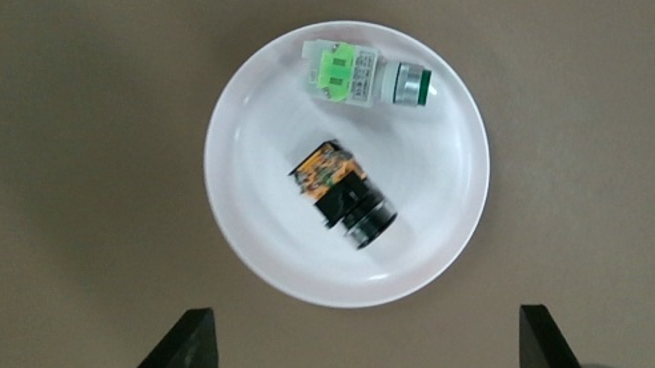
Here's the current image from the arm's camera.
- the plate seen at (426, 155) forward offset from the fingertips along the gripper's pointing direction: 18.0 cm
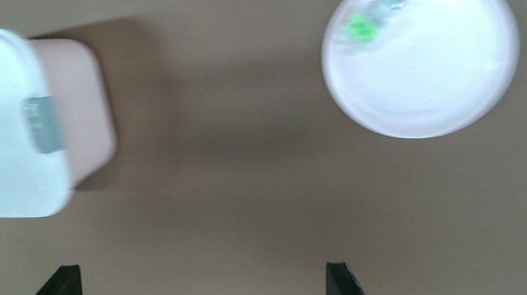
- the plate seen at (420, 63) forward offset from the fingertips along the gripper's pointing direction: 29.7 cm
